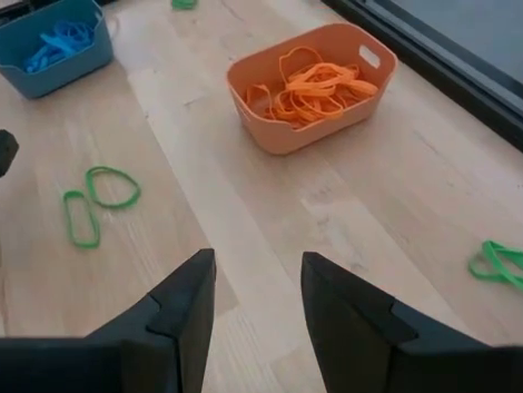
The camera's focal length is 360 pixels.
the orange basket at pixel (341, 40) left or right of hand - right
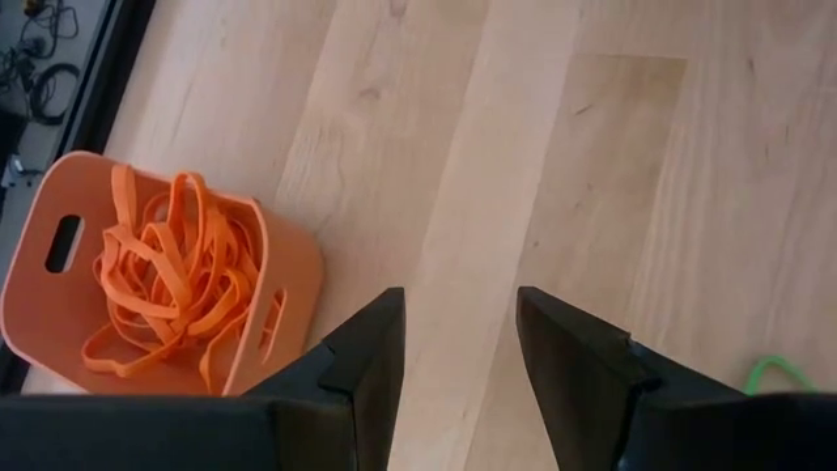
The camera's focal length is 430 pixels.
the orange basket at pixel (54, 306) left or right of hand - left
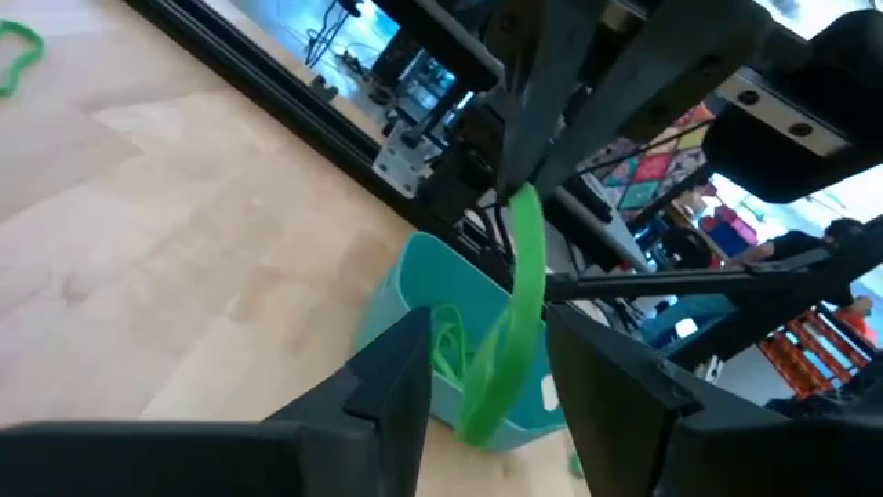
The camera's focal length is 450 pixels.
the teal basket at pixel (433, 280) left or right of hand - left
